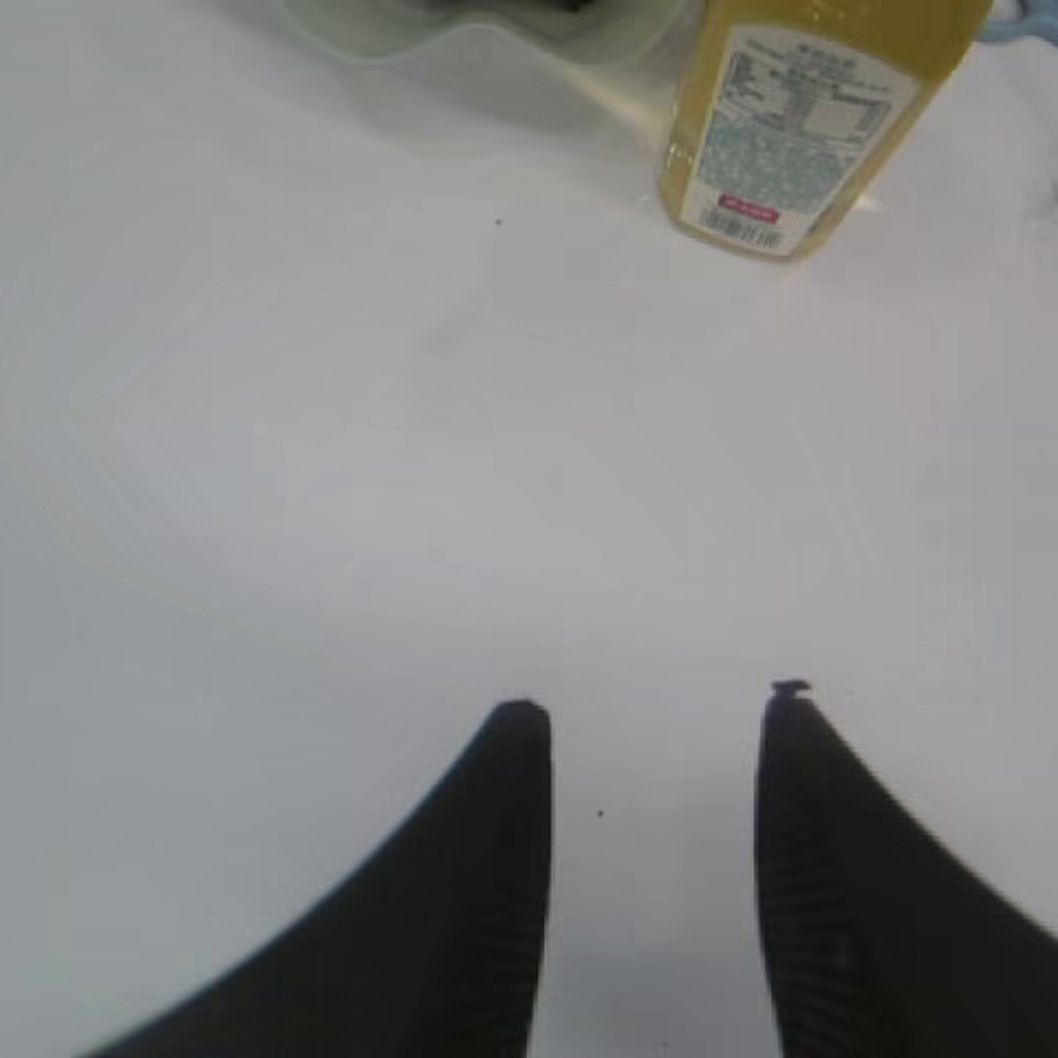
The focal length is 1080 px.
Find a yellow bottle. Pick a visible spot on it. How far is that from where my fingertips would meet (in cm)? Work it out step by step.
Where the fingertips would meet: at (656, 779), depth ~ 12.0 cm
Yellow bottle: at (803, 93), depth ~ 24.6 cm
Ahead = object depth - fingertip depth = 24.6 - 12.0 = 12.6 cm
Right of the fingertips ~ 3.6 cm
Down from the fingertips ~ -12.2 cm
Distance = sqrt(ahead**2 + right**2 + down**2) = sqrt(12.6**2 + 3.6**2 + (-12.2)**2) = 17.9 cm
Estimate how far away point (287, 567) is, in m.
0.325
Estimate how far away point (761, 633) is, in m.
0.338
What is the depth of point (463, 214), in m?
0.342
